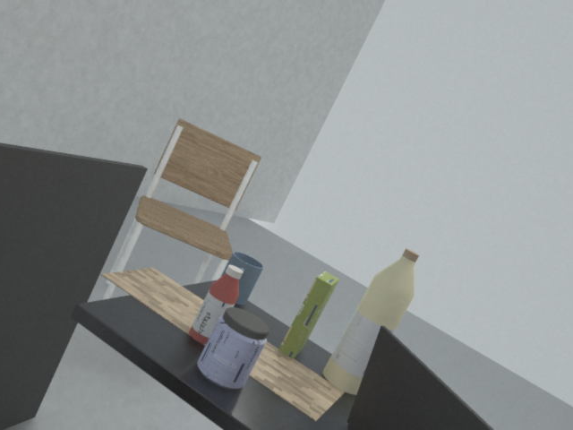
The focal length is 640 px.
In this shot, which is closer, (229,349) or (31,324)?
(229,349)

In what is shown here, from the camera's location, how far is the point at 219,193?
296.9cm

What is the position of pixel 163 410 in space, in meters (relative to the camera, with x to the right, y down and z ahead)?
(-0.422, 0.671, 2.161)

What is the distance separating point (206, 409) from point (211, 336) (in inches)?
4.90

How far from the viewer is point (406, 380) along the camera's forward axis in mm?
1017

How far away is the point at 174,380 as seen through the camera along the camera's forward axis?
101.4 cm

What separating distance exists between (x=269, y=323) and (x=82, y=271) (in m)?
0.535

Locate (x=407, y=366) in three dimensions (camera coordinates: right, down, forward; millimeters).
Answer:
(192, 241, 1020)

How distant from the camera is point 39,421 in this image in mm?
1785

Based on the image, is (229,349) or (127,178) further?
(127,178)

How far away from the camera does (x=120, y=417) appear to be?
6.565 feet

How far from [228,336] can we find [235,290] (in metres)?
0.149

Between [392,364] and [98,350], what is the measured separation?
1566 mm

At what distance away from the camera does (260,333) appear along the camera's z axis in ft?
3.422

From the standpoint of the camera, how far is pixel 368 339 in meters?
1.277

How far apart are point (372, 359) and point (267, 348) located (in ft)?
0.919

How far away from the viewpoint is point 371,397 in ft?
3.585

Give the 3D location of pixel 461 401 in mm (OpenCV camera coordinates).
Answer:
(245, 262, 908)

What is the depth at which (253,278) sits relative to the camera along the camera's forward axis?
1.487 m

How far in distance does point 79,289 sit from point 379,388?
92.8cm
